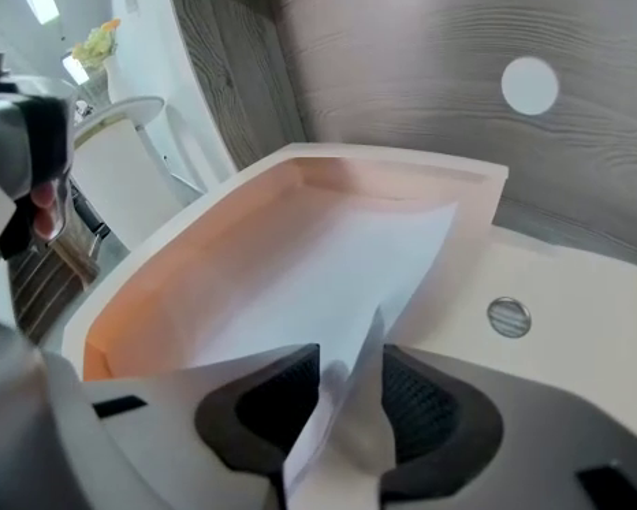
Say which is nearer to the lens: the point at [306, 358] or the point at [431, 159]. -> the point at [306, 358]
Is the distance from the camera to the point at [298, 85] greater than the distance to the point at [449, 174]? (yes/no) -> yes
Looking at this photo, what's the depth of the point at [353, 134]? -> 259 millimetres
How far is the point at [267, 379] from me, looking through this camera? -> 75 millimetres
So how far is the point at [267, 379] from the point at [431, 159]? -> 172 millimetres
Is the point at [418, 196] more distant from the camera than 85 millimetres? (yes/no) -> yes
